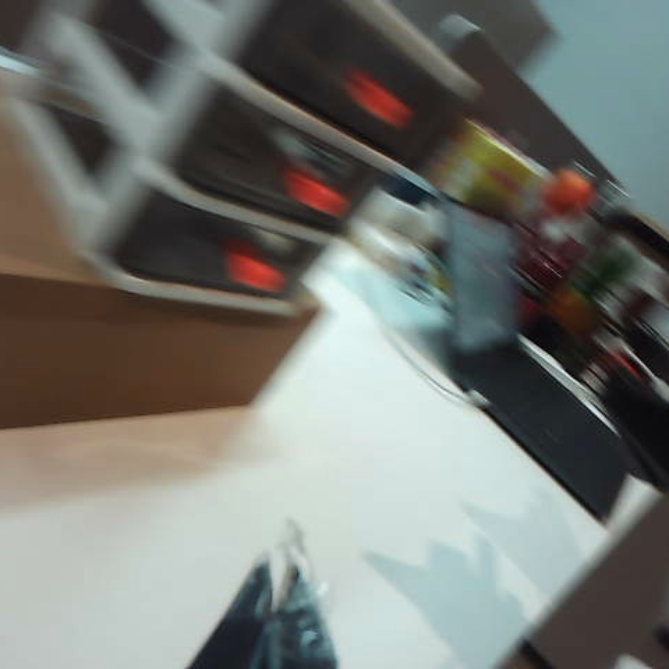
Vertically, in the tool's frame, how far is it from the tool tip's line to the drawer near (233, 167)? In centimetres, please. 0.9 centimetres up
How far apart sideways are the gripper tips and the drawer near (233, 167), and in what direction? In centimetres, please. 4.0 centimetres left
